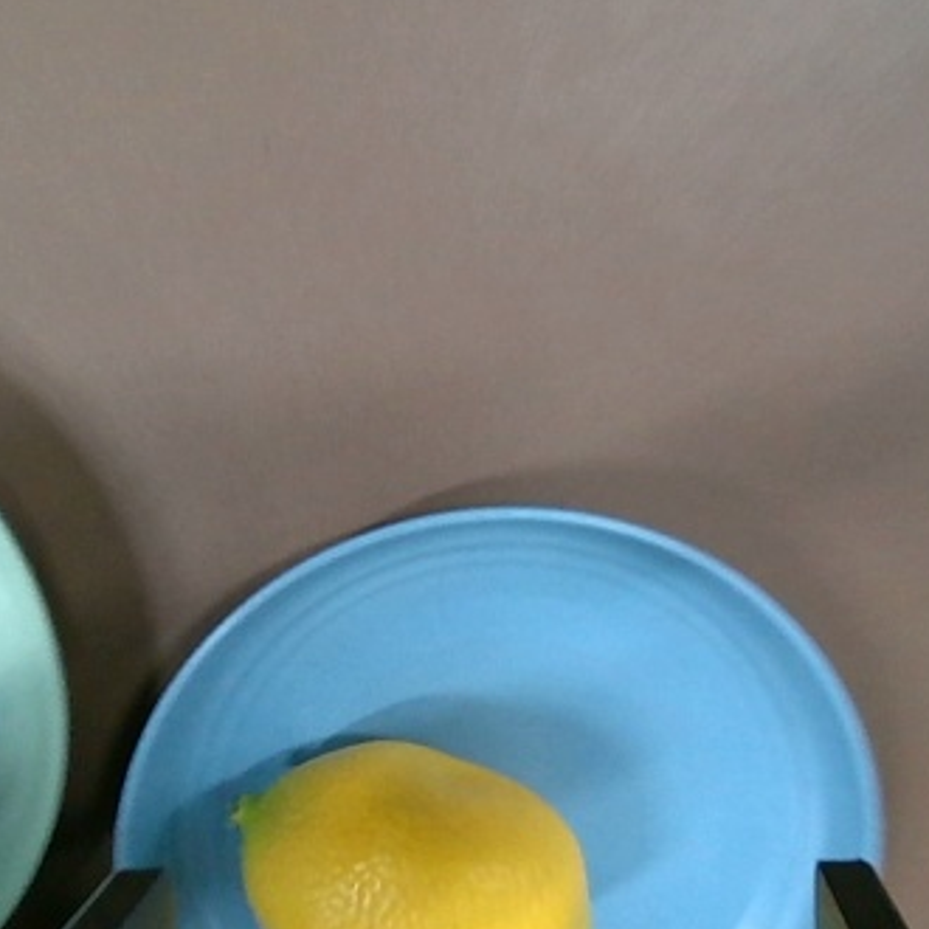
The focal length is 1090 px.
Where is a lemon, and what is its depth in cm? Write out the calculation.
Pixel: (415, 885)
Opposite edges: (246, 886), (586, 886)
Size in the image = 586 − 246 = 340 px
Physical size ≈ 8.4 cm
Depth = focal length × physical size ÷ size in the image = 1090 × 8.4 ÷ 340 = 26.9 cm
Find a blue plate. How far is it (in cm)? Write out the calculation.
Pixel: (567, 648)
Opposite edges: (119, 831), (879, 831)
Size in the image = 879 − 119 = 760 px
Physical size ≈ 20.5 cm
Depth = focal length × physical size ÷ size in the image = 1090 × 20.5 ÷ 760 = 29.4 cm
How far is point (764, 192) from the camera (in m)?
0.285
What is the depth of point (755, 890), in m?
0.315
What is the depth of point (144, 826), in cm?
28.7
